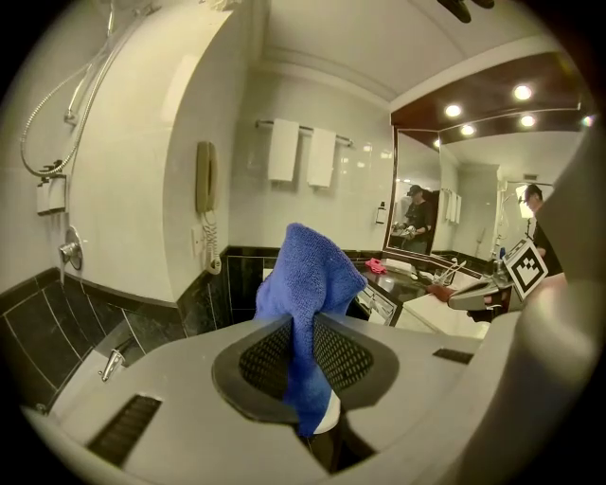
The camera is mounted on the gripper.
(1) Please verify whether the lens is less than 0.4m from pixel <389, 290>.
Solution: nope
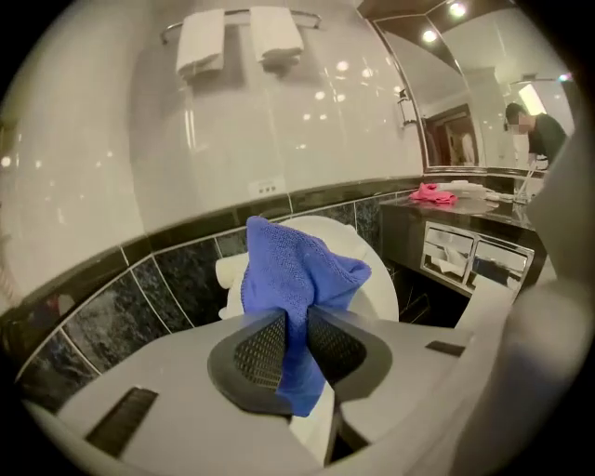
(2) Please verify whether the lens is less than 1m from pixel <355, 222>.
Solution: yep
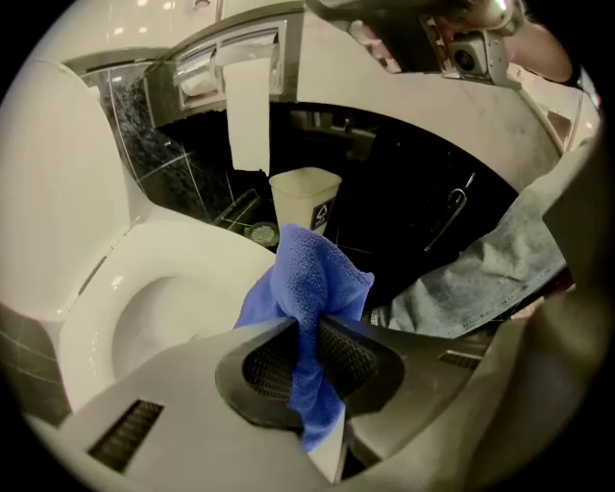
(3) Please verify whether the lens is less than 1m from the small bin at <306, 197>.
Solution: yep
